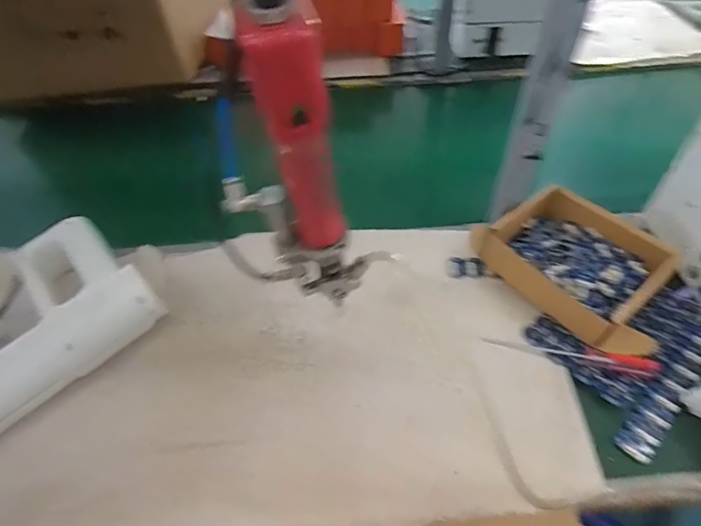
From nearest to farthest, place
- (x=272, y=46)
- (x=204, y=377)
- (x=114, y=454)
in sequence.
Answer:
(x=272, y=46) < (x=114, y=454) < (x=204, y=377)

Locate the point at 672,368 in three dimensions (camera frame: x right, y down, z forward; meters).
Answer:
(0.331, 0.108, 0.447)

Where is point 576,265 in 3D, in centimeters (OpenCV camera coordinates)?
(25.5, 0.3, 49.4)

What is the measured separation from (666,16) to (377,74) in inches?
23.87

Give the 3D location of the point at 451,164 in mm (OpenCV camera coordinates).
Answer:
(237, -230, 1035)

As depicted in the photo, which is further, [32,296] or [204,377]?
[32,296]

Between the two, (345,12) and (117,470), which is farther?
(345,12)

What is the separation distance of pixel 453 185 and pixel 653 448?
75.3cm

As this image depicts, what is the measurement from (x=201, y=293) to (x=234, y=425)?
0.583 ft

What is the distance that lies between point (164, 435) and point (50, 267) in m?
0.282

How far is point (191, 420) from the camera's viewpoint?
46.5 centimetres

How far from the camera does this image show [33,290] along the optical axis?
0.575 m

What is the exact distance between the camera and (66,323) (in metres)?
0.478

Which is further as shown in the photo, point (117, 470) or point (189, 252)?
point (189, 252)

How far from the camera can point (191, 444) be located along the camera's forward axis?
44.7cm

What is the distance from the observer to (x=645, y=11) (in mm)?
927

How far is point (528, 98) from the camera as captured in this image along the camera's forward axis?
43.7 cm

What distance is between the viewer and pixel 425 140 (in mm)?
994

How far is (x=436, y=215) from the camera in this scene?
110.0 cm

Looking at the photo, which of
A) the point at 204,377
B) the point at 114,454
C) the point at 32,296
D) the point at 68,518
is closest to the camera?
the point at 68,518

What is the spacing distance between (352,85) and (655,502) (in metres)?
0.775

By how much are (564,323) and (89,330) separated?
512 millimetres

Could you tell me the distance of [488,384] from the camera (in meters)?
0.450
